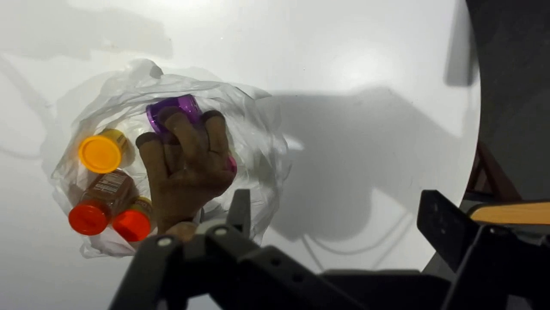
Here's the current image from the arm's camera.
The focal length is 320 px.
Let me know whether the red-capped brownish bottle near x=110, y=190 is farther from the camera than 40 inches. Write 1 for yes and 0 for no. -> 0
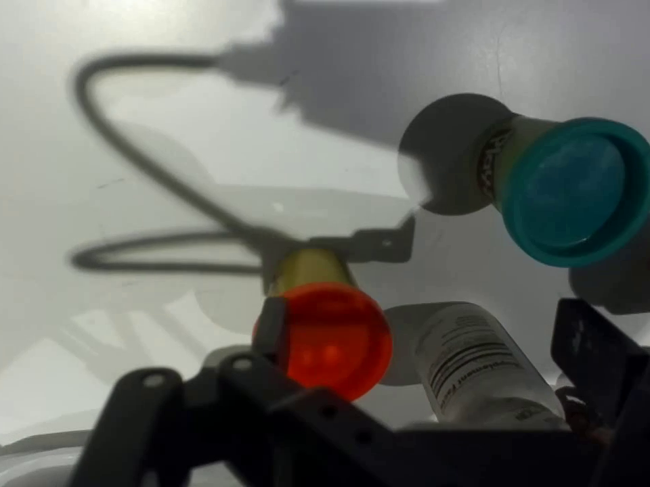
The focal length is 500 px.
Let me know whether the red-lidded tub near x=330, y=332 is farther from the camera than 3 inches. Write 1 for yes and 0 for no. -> 1
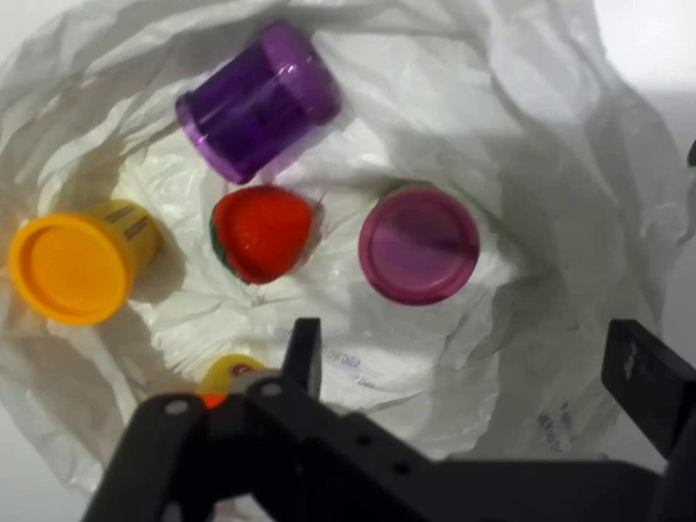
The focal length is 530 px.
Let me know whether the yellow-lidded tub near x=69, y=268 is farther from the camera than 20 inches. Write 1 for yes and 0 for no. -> 0
